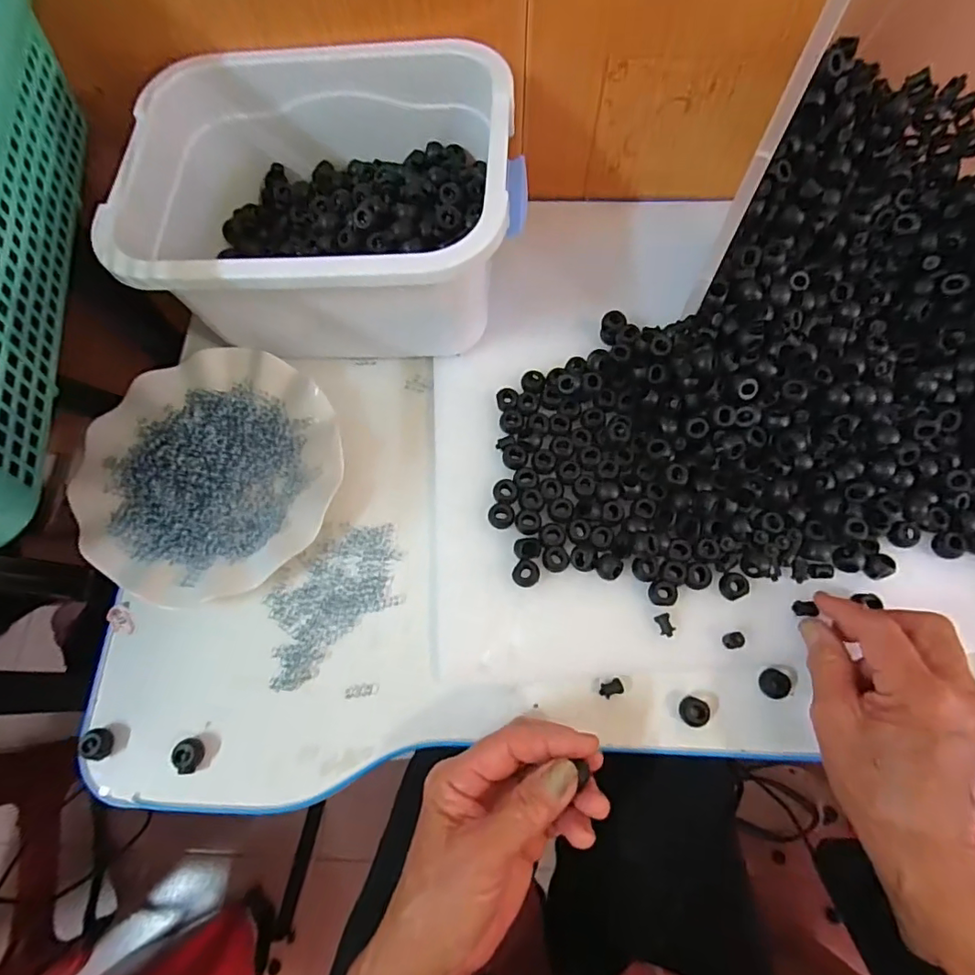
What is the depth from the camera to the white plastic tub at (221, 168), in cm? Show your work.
Edge pixels: (91, 223), (507, 223)
Real size parallel to the image plane ≈ 29.8 cm
Size in pixels = 507 - 91 = 416 px
Focal length ≈ 540 px
Depth = focal length * real size / size in pixels = 540 * 29.8 / 416 = 38.7 cm
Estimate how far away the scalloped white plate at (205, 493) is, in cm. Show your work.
Edge pixels: (70, 477), (343, 477)
Real size parallel to the image plane ≈ 19.2 cm
Size in pixels = 343 - 70 = 273 px
Depth = focal length * real size / size in pixels = 540 * 19.2 / 273 = 38.0 cm
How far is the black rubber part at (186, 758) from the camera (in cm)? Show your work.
Edge pixels: (188, 737), (188, 775)
Real size parallel to the image plane ≈ 2.3 cm
Size in pixels = 775 - 737 = 38 px
Depth = focal length * real size / size in pixels = 540 * 2.3 / 38 = 32.7 cm
